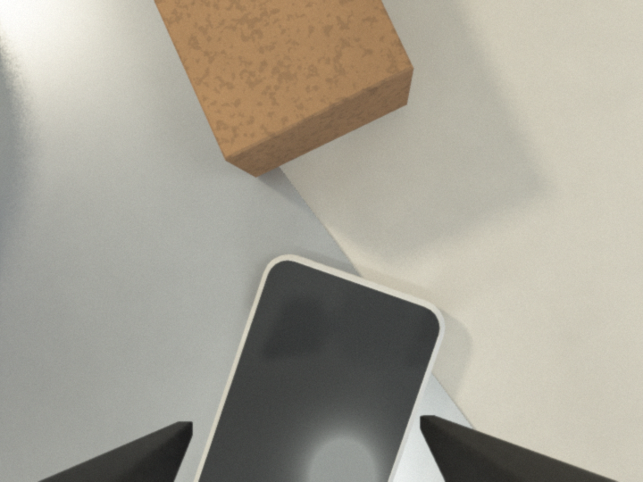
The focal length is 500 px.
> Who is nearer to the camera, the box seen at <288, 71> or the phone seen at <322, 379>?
the box
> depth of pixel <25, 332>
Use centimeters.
20.4 centimeters
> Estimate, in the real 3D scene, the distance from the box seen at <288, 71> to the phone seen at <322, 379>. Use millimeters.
106 millimeters
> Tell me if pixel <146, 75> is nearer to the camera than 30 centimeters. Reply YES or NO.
YES
